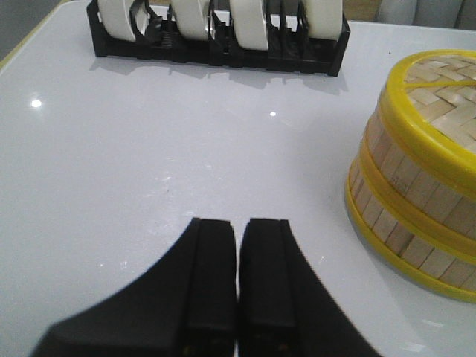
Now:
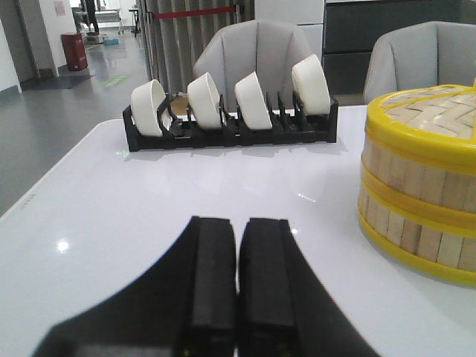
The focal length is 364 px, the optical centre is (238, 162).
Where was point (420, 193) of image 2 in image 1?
[424, 206]
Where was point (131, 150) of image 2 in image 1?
[97, 54]
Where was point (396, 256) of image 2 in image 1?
[377, 249]
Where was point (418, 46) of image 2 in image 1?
out of view
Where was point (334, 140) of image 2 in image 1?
[335, 74]
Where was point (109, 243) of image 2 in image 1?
[67, 192]
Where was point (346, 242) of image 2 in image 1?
[328, 222]
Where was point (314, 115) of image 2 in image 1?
[319, 39]
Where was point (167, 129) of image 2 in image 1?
[142, 32]
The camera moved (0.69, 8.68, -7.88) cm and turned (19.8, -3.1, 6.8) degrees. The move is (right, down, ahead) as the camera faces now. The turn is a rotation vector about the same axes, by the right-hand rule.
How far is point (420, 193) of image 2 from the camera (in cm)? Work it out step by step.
Same point in image 1: (424, 206)
Lens distortion: small
Corrected for the turn = (424, 206) rotated by (-19.8, 3.1, -6.8) degrees = (483, 320)
Disparity in y = 320 − 193 = 127 px
Pixels from centre = 320 − 162 = 158 px
Depth = (focal length × move down − pixels from centre × move ahead) ÷ disparity = (364 × 8.68 − 158 × (-7.88)) ÷ 127 = (3159.52 − (-1245.04)) ÷ 127 = 4404.56 ÷ 127 = 34.7 cm
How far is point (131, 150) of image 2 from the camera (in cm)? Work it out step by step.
Same point in image 1: (97, 54)
Lens distortion: small
Corrected for the turn = (97, 54) rotated by (-19.8, 3.1, -6.8) degrees = (120, 199)
Disparity in y = 199 − 150 = 49 px
Pixels from centre = 199 − 162 = 37 px
Depth = (focal length × move down − pixels from centre × move ahead) ÷ disparity = (364 × 8.68 − 37 × (-7.88)) ÷ 49 = (3159.52 − (-291.56)) ÷ 49 = 3451.08 ÷ 49 = 70.4 cm
